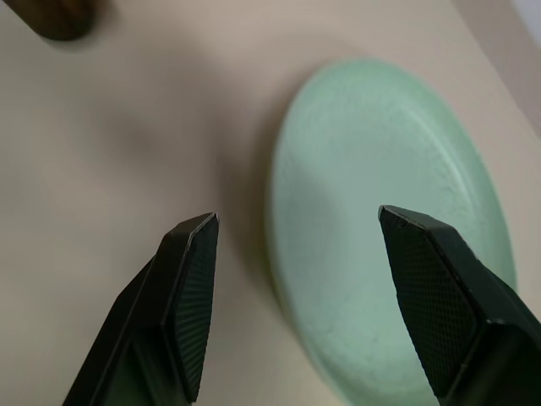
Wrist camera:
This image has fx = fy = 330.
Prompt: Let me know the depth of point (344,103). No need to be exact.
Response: 19cm

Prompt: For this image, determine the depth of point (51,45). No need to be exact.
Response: 12cm

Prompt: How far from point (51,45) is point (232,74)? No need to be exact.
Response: 7cm

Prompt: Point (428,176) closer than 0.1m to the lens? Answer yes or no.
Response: no

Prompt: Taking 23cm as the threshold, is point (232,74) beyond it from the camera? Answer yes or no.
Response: no

